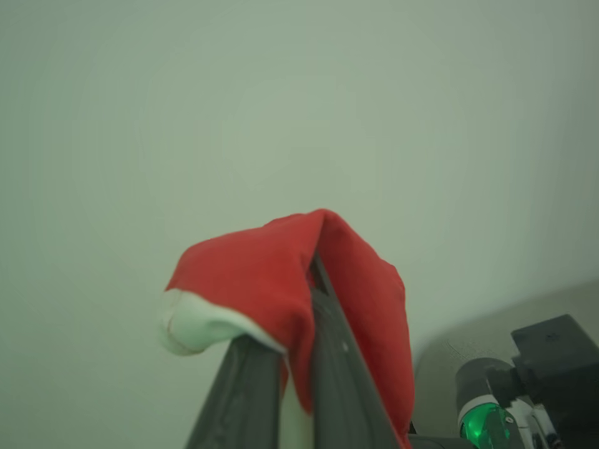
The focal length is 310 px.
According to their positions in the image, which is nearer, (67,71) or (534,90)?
(67,71)

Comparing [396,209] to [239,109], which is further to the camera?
[396,209]

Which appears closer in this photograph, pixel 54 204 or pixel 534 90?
pixel 54 204

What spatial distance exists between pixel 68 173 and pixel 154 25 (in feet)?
0.676

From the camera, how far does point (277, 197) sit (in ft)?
1.548

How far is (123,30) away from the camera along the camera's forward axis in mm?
348

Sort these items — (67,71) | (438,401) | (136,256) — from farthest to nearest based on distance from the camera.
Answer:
1. (438,401)
2. (136,256)
3. (67,71)

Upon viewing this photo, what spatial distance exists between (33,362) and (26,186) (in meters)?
0.234

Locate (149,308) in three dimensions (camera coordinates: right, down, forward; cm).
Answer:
(-21.7, 12.3, 42.4)

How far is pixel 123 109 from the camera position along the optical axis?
365mm

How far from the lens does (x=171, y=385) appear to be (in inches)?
17.99

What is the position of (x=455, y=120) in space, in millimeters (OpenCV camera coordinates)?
(293, -193, 571)

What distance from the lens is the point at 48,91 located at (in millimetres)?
330

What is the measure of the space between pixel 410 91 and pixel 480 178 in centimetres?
24.3

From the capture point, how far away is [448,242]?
25.59 inches

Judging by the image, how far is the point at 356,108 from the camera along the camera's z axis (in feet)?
1.619

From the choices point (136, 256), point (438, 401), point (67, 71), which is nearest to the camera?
point (67, 71)

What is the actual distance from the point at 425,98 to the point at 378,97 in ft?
0.325

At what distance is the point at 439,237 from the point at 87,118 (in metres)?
0.635

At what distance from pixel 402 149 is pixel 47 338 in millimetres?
618

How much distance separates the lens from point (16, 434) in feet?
1.228

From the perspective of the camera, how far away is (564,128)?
0.649m

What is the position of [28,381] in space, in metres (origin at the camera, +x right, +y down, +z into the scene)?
(-0.366, 0.212, 0.372)
